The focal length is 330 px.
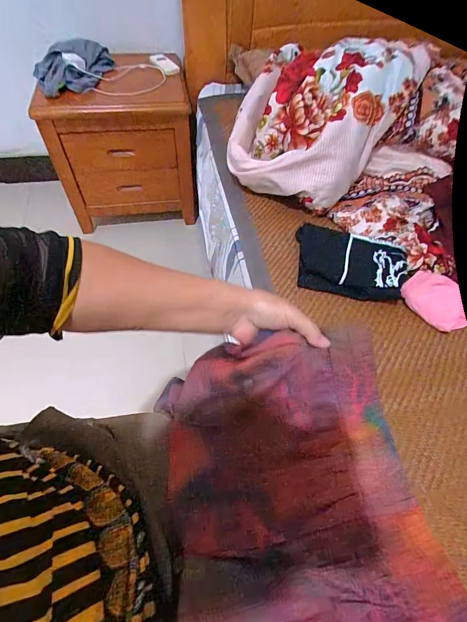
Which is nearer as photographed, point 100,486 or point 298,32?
point 100,486

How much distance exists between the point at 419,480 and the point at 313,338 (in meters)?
0.309

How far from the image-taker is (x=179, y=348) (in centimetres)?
86.0

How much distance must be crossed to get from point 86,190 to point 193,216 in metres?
0.452

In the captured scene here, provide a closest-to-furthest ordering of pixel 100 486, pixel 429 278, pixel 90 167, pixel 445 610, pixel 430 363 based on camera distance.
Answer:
pixel 445 610 < pixel 100 486 < pixel 430 363 < pixel 429 278 < pixel 90 167

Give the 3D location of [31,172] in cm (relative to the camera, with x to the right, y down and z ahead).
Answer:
(-102.5, -70.2, 169.4)

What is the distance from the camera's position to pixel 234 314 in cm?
35.9

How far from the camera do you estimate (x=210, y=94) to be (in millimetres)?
1092

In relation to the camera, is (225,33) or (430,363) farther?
(225,33)

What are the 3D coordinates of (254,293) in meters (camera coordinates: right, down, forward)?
(0.022, -0.019, 0.358)

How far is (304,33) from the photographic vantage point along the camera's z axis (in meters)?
1.034

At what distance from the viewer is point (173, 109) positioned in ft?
3.730

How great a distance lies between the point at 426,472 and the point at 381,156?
2.146 ft

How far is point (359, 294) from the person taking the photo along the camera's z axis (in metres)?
0.650

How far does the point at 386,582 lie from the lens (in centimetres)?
29.0

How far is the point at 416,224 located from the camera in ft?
2.435

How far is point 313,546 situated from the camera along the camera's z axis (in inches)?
13.00

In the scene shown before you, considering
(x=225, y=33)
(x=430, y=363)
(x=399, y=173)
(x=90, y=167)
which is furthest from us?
(x=90, y=167)

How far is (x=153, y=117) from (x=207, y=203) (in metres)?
0.407

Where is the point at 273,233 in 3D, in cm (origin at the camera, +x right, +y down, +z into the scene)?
(9.0, -17.5, 75.6)

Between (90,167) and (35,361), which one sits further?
(90,167)

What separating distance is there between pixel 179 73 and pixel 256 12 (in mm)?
431

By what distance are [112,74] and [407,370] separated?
129.8cm
